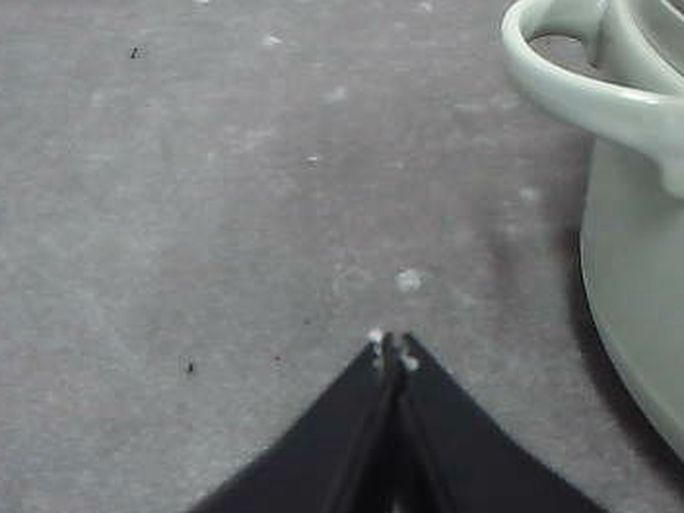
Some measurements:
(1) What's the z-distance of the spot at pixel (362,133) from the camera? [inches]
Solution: About 16.6 inches from the camera.
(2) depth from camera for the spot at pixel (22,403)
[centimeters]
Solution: Somewhere near 29.6 centimeters.
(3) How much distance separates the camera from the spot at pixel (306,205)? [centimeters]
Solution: The depth is 37.5 centimeters.
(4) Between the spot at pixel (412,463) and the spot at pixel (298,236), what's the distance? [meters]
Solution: My estimate is 0.257 meters.
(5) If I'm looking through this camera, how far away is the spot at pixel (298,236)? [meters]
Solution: I'd estimate 0.358 meters.
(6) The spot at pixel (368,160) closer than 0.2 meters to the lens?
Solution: no
